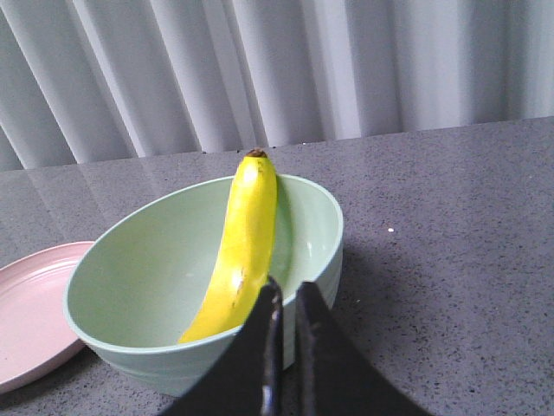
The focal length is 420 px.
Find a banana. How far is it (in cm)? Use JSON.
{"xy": [243, 262], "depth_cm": 33.2}
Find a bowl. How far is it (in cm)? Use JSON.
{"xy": [135, 290], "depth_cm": 34.9}
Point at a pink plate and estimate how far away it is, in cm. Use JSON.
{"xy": [37, 338], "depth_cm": 39.6}
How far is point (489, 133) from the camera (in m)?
0.56
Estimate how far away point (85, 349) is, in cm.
37.1
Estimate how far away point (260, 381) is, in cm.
7.1
